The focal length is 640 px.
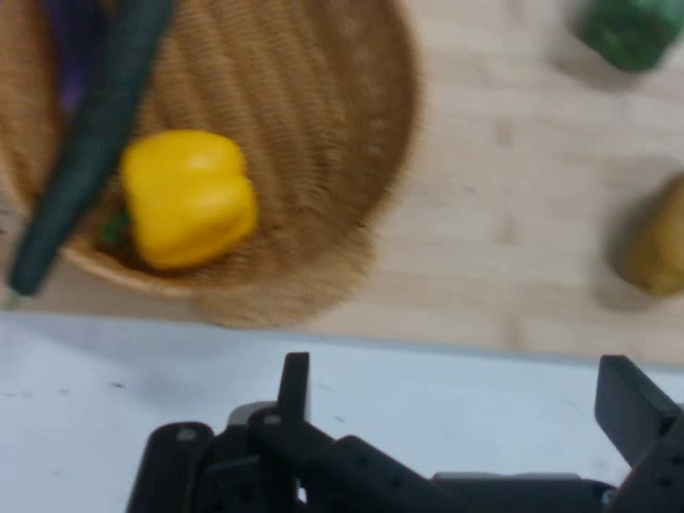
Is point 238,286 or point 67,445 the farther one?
point 67,445

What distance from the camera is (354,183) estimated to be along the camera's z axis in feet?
1.387

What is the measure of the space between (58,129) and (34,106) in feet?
0.072

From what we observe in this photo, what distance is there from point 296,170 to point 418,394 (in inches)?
6.71

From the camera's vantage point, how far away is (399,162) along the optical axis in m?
0.386

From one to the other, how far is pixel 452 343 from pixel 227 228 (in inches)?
6.50

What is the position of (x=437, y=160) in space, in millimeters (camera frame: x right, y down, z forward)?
(67, -67, 455)

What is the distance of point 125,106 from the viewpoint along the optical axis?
372 millimetres

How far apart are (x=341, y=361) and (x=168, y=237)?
5.36 inches

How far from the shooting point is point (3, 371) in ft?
1.337

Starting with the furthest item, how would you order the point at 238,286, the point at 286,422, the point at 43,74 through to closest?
the point at 43,74
the point at 238,286
the point at 286,422

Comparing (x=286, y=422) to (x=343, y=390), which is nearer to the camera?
(x=286, y=422)

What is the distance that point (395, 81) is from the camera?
0.413 m

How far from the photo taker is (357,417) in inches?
16.26

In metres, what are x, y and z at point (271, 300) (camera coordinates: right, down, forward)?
(-0.046, 0.029, 0.416)

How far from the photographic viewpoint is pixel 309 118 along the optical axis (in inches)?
17.72

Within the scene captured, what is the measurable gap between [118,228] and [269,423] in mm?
306

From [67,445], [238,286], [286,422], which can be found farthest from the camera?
[67,445]

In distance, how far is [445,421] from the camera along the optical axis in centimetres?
41.6

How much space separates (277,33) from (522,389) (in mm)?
297

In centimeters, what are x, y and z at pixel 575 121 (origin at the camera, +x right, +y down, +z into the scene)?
(16.7, -9.7, 46.8)

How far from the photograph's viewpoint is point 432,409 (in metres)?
0.417
